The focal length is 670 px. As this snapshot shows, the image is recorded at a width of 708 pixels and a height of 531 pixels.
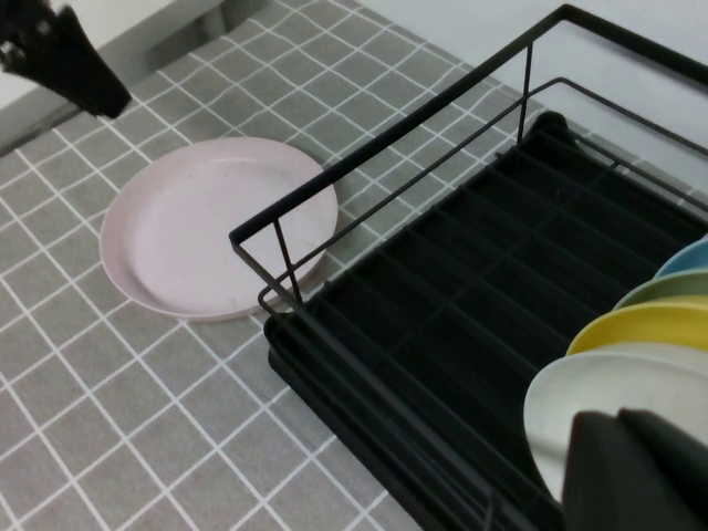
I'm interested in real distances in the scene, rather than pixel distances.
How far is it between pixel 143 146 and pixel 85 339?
21.2cm

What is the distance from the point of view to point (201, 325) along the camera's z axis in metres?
0.509

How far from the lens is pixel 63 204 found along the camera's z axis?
1.996 ft

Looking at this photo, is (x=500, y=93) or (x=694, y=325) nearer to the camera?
(x=694, y=325)

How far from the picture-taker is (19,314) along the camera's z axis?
540 mm

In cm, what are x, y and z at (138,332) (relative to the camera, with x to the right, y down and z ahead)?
(-16.2, 4.0, 51.2)

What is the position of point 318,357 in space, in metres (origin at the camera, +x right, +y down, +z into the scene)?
(-0.023, 0.053, 0.453)

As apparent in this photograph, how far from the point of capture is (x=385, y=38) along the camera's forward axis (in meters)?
0.681

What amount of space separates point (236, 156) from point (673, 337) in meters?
0.428

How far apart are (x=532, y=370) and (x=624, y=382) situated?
0.158 metres

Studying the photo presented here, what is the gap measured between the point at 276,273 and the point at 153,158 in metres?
0.193

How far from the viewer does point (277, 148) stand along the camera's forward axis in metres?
0.603

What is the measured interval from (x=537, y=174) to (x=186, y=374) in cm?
31.3

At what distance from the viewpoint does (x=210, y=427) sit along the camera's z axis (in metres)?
0.458

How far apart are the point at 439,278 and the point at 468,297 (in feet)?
0.089

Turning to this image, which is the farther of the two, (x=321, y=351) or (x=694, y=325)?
(x=321, y=351)

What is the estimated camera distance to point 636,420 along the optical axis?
11.0cm

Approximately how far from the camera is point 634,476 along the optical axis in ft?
0.304

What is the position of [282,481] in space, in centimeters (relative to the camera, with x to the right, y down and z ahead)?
(-4.4, 12.8, 42.8)

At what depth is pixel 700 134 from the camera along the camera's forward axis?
478 millimetres
